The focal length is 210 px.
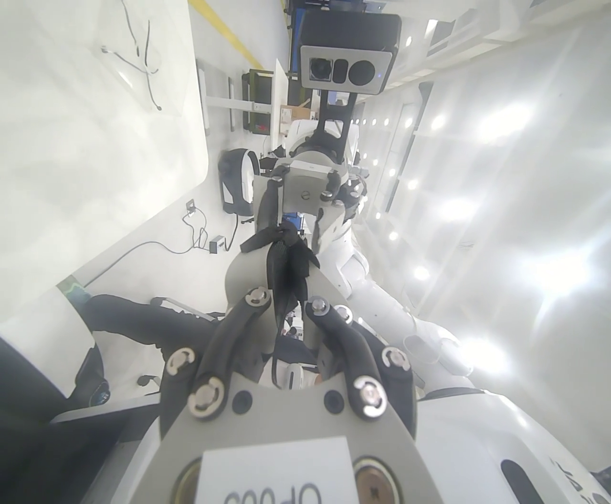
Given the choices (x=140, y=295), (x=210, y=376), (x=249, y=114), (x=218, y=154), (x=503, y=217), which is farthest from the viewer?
(x=503, y=217)

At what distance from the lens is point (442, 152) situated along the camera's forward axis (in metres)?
4.325

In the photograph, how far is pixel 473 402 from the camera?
13.06 inches

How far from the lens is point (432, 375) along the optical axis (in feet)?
1.392

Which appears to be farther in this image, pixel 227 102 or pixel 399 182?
pixel 399 182

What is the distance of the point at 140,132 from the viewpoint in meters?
0.293

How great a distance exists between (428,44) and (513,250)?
4.389m

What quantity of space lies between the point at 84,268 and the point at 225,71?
7.021 feet

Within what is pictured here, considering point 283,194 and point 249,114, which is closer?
point 283,194

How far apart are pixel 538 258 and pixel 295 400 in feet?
14.533

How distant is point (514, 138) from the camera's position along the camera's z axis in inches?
127.87

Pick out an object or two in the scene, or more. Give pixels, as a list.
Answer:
- black zip tie (278, 347)

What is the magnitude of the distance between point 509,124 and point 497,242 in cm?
183.9

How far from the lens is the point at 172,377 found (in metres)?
0.066

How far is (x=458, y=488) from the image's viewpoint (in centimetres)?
24.8

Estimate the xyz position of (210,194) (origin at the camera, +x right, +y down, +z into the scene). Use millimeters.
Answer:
(-807, -547, 2061)

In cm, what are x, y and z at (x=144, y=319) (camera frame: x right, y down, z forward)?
(-55.2, 25.5, 78.6)

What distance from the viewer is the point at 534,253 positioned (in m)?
2.980
